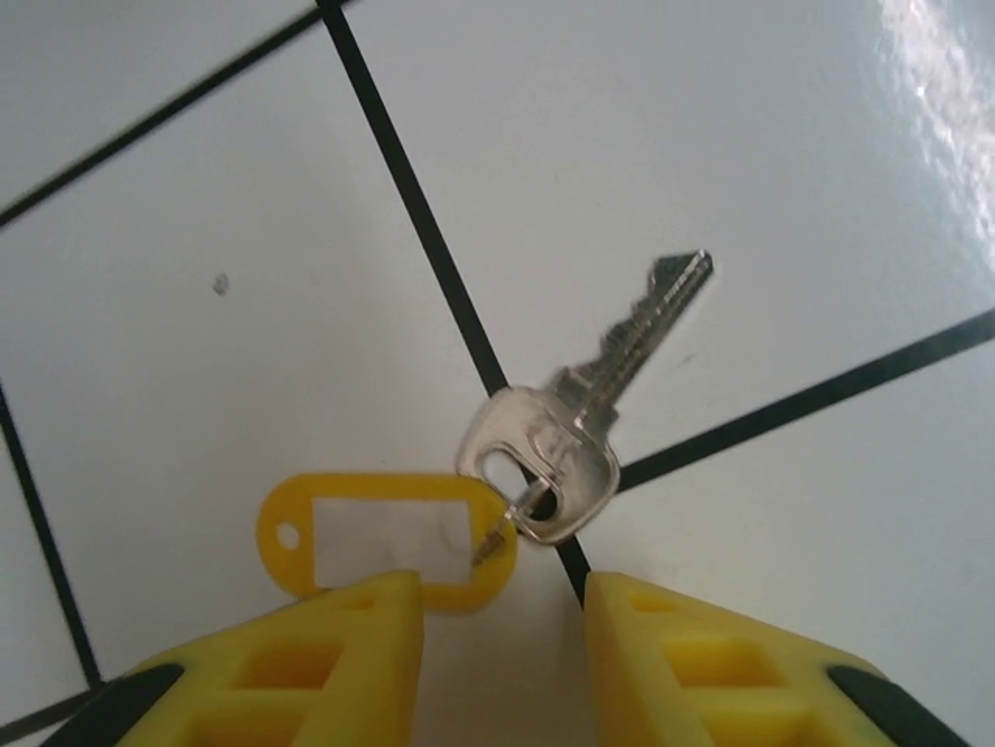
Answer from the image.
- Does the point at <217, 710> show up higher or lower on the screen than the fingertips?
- Lower
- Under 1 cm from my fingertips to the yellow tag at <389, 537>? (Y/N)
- N
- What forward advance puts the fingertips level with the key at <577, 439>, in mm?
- About 17 mm
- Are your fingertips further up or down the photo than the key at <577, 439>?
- Down
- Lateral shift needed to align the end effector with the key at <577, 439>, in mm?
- 12 mm right
